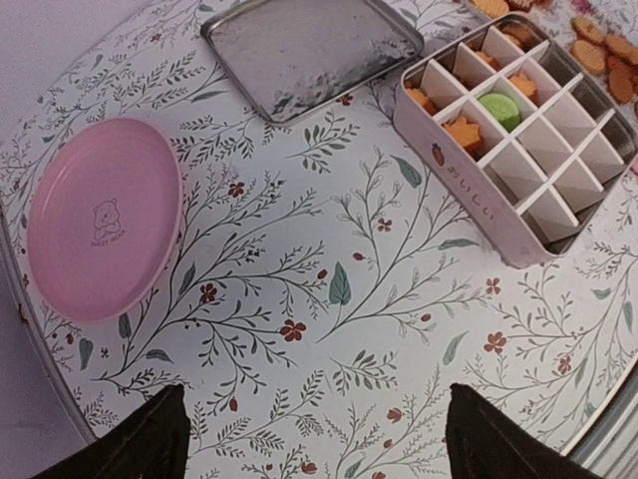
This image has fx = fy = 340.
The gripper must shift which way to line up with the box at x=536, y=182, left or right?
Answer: right
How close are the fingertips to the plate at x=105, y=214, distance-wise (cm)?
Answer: 29.0
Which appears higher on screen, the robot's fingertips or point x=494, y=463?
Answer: the robot's fingertips
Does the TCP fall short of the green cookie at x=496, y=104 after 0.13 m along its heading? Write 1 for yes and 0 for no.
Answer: 1
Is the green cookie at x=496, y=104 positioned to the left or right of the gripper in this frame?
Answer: right
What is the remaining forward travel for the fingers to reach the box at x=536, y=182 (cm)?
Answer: 15.3
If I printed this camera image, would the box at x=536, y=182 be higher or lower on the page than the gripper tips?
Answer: higher
